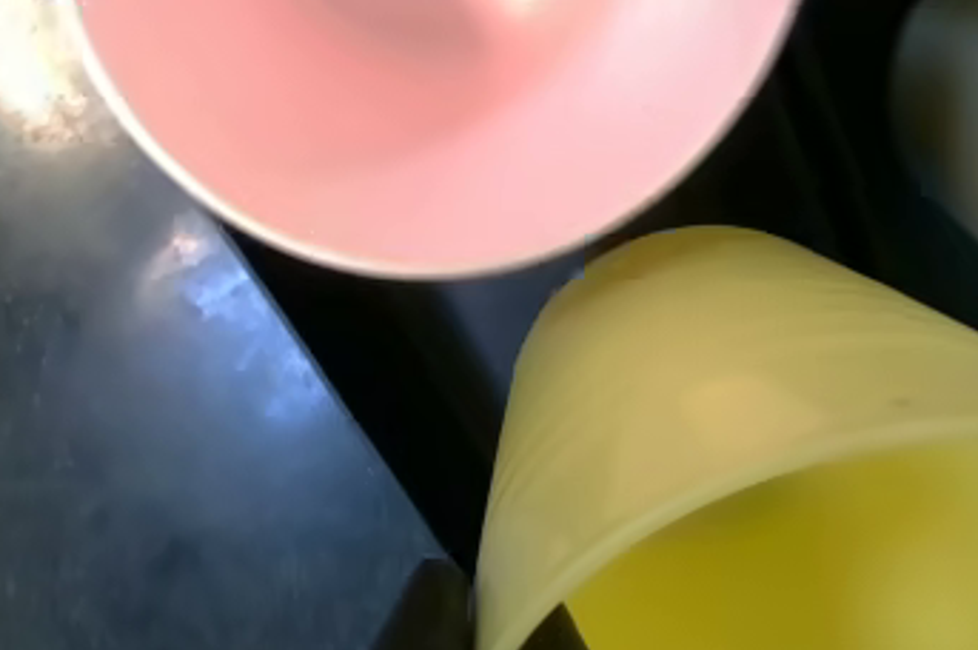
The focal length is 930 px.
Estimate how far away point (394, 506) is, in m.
0.219
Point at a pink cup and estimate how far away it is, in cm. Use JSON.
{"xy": [431, 24], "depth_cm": 16.0}
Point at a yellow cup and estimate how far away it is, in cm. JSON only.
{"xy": [970, 622], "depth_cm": 12.5}
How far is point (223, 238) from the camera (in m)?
0.191
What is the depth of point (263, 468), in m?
0.213
